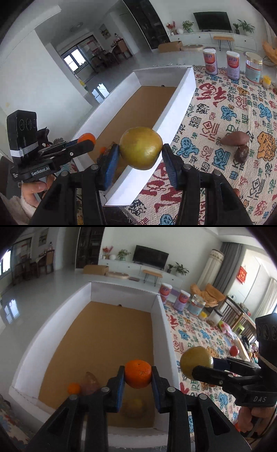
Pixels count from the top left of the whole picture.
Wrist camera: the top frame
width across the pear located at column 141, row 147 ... 5 cm
